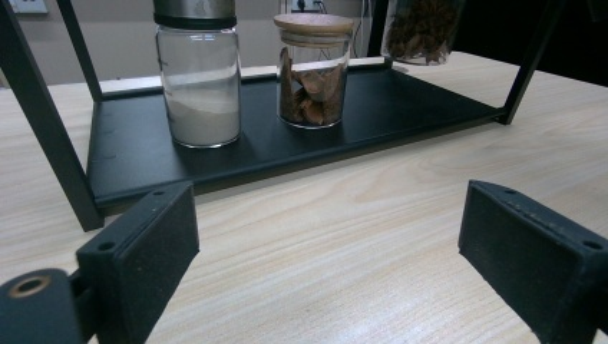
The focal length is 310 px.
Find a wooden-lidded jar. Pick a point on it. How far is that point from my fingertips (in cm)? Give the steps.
Where the fingertips would meet: at (330, 192), depth ≈ 11.4 cm
Wooden-lidded jar: at (316, 33), depth ≈ 24.1 cm
Ahead = object depth - fingertip depth = 24.1 - 11.4 = 12.7 cm
Right of the fingertips ≈ 0.0 cm
Down from the fingertips ≈ -11.5 cm
Total distance = √(ahead² + right² + down²) = √(12.7² + 0.0² + (-11.5)²) = 17.1 cm
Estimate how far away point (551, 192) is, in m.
0.23
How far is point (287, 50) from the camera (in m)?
0.26
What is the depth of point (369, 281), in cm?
15.8
